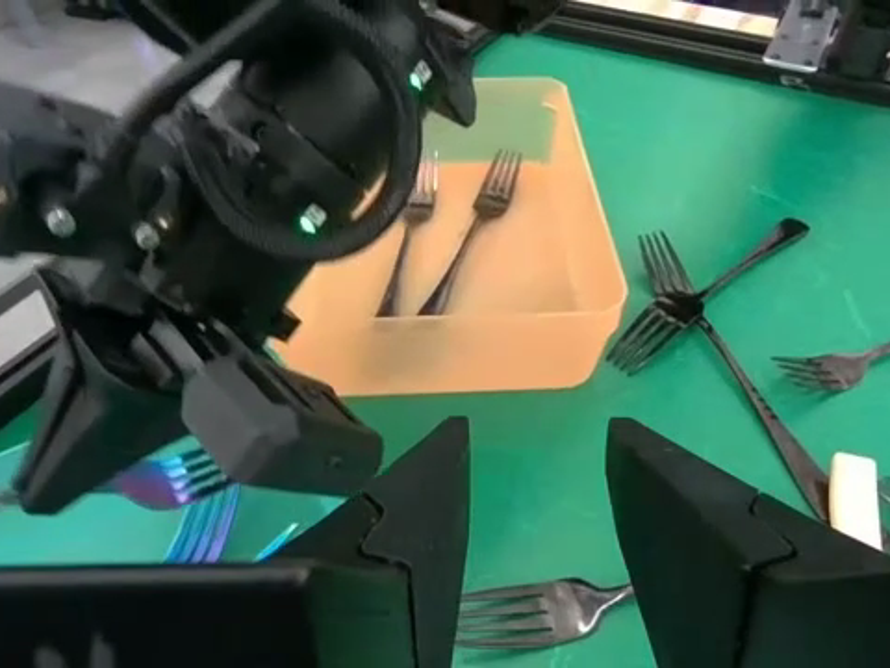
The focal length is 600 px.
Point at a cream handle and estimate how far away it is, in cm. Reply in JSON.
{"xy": [846, 511], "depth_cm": 27.1}
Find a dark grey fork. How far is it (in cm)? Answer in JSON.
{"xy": [492, 203], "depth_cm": 43.9}
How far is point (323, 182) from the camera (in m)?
0.174
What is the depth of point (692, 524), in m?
0.072
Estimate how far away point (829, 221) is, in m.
0.442
